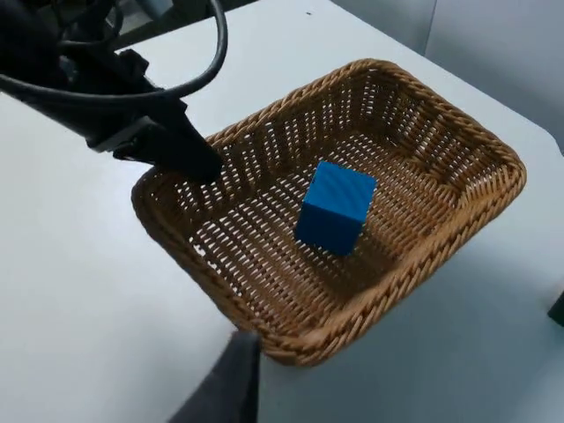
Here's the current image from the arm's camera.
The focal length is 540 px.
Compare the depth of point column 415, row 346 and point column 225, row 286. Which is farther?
Between point column 415, row 346 and point column 225, row 286, the one lying at greater depth is point column 415, row 346.
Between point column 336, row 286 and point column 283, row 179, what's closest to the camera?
Between point column 336, row 286 and point column 283, row 179, the one that comes first in depth is point column 336, row 286.
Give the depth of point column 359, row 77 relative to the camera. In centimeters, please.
Seen from the camera, point column 359, row 77 lies at a depth of 50.7 cm.
